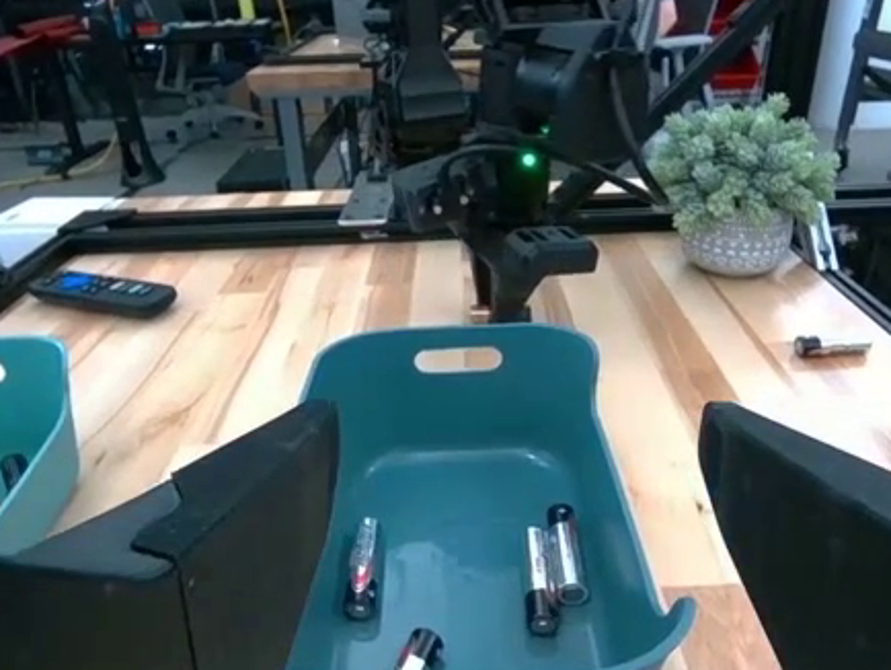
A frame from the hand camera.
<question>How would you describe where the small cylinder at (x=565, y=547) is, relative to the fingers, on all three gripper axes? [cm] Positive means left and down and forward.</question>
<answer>[-3.6, +15.0, +15.6]</answer>
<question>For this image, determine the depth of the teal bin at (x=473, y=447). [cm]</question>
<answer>38.3</answer>
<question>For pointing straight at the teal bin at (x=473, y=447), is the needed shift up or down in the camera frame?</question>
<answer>down</answer>
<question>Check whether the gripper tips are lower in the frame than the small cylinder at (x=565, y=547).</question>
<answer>no</answer>
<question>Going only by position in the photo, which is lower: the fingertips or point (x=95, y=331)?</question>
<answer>the fingertips</answer>
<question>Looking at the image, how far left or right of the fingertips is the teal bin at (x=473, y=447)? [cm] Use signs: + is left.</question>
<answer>+0.6</answer>
